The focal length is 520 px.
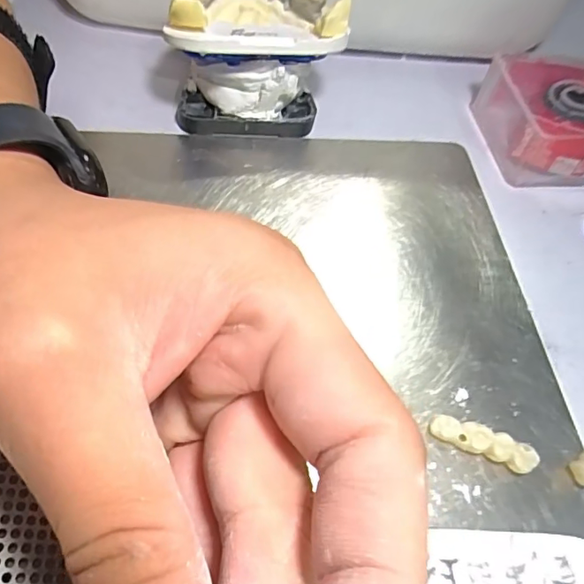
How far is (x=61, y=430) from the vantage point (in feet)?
0.251

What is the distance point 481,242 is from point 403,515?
0.571 ft

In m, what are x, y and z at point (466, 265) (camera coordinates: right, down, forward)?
(0.068, -0.010, 0.226)

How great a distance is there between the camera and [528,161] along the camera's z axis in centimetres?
26.0

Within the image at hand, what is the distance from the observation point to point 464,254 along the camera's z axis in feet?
0.751

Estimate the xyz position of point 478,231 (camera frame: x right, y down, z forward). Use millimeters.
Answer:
(76, -25, 238)

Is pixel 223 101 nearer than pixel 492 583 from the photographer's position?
No

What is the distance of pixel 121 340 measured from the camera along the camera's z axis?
0.090 m

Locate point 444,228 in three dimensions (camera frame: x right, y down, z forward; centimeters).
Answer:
(6.2, -2.7, 23.5)

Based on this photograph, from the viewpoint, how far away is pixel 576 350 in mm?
211

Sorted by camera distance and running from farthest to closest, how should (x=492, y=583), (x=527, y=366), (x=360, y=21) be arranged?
(x=360, y=21)
(x=527, y=366)
(x=492, y=583)

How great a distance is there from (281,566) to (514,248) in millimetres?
187

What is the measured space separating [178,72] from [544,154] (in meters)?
0.183

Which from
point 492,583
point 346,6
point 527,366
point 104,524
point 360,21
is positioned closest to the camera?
point 104,524

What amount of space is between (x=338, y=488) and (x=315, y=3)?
0.710 ft

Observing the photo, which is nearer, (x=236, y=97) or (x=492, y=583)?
(x=492, y=583)

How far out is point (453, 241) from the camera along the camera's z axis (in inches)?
9.12

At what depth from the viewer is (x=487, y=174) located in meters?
0.263

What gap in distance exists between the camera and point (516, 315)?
21.5 cm

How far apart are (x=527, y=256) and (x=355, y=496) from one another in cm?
18.2

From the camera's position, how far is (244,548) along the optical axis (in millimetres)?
89

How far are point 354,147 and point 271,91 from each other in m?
0.050
